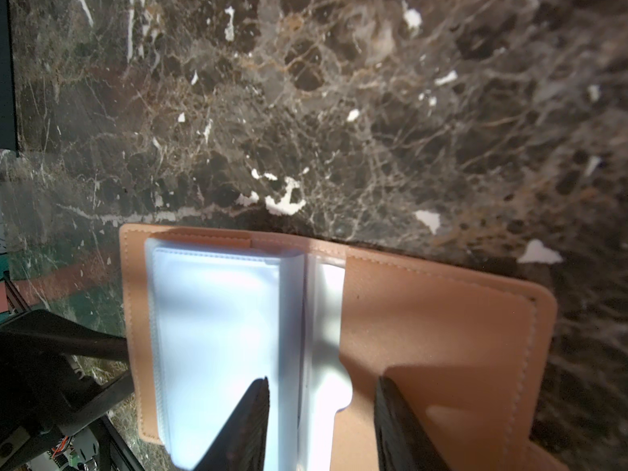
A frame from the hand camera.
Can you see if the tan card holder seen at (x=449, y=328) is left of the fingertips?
nope
